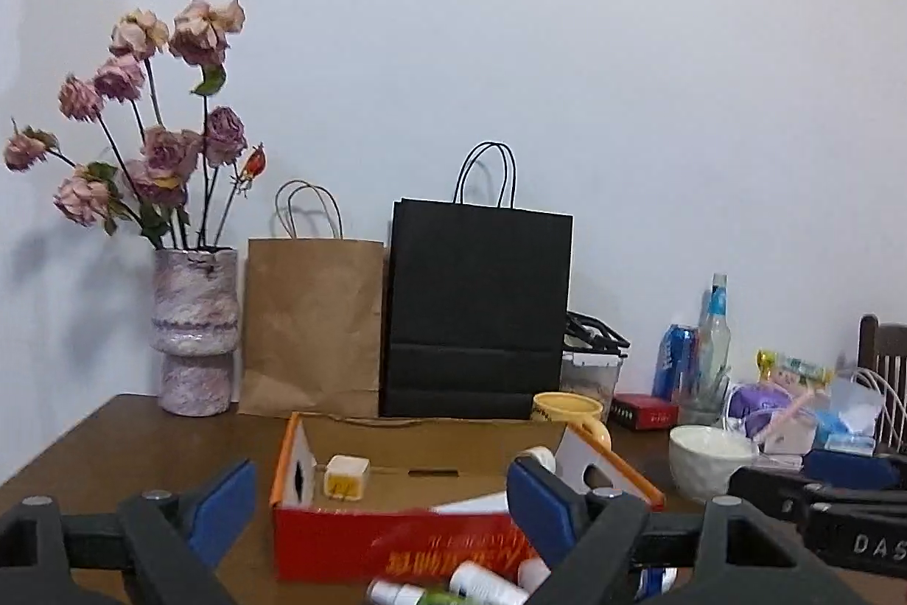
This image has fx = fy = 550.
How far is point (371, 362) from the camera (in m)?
0.79
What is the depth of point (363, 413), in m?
0.79
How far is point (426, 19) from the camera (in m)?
0.79
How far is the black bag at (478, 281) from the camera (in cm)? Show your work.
True size ≈ 26.0 cm
Endpoints: (387, 276), (567, 287)
Size in pixels = √((567 - 387)² + (287 - 276)²) = 180 px
Depth = focal length × true size / size in pixels = 550 × 26.0 / 180 = 79.4 cm
